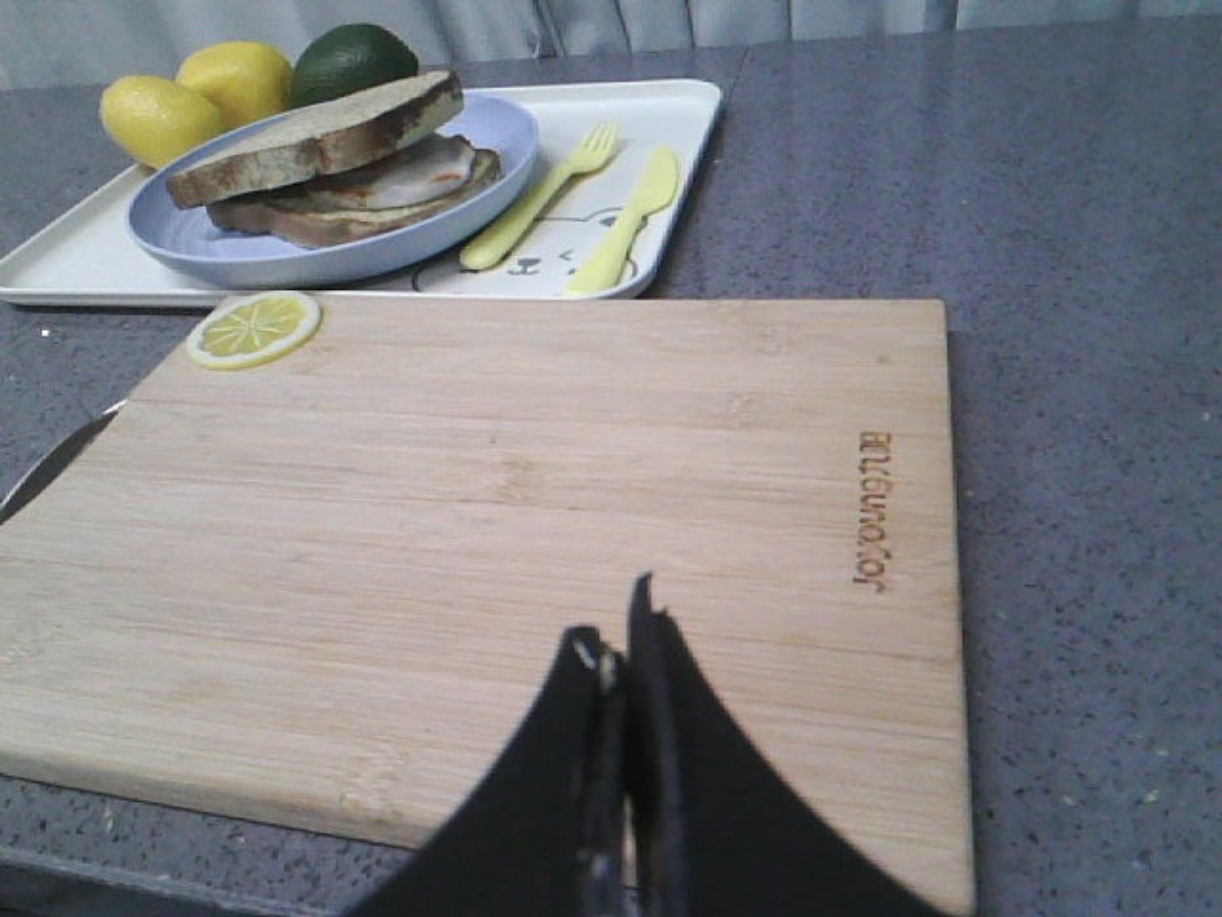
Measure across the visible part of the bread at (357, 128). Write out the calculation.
Actual span ≈ 16.4 cm
Edges: (167, 186), (461, 98)
Span in pixels = √((461 − 167)² + (186 − 98)²) = 307 px
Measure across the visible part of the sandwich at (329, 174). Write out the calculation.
Actual span ≈ 14.0 cm
Edges: (208, 211), (458, 135)
Span in pixels = √((458 − 208)² + (211 − 135)²) = 261 px
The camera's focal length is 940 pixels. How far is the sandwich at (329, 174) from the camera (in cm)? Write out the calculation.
Depth = focal length × actual span ÷ span in pixels = 940 × 14.0 ÷ 261 = 50.4 cm
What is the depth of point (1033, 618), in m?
0.271
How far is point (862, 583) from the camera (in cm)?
26.7
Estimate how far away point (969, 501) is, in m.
0.309
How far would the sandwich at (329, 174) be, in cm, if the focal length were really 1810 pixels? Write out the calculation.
Depth = focal length × actual span ÷ span in pixels = 1810 × 14.0 ÷ 261 = 97.1 cm
